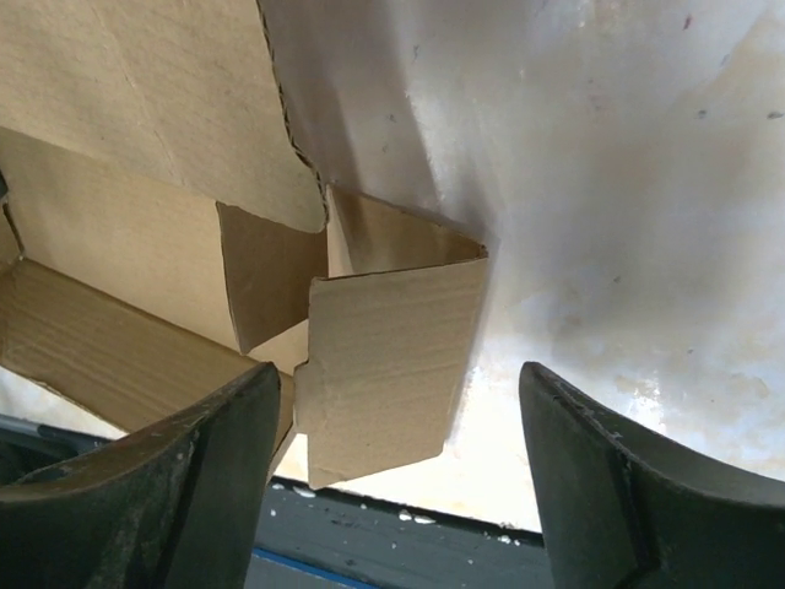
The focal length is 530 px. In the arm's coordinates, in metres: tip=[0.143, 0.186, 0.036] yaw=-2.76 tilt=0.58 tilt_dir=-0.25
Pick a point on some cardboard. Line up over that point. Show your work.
Cardboard: pixel (393, 313)
Where the gripper would land: (399, 371)
Offset right in the image ≈ 0.001 m
Offset up in the image ≈ 0.023 m
Image right, in the arm's axes = (cos(yaw), sin(yaw)) = (cos(-2.76), sin(-2.76)) = (-0.928, -0.372)
Image up, in the arm's axes = (-sin(yaw), cos(yaw)) = (0.372, -0.928)
Move = offset right × image right + offset up × image up = 0.001 × (-0.928, -0.372) + 0.023 × (0.372, -0.928) = (0.008, -0.022) m
Target = tip + move = (0.143, 0.186) + (0.008, -0.022) = (0.151, 0.164) m
Distance to move = √(0.008² + (-0.022)²) = 0.023 m
Lined up already (within 0.02 m)? 0.023 ≥ 0.02, so no
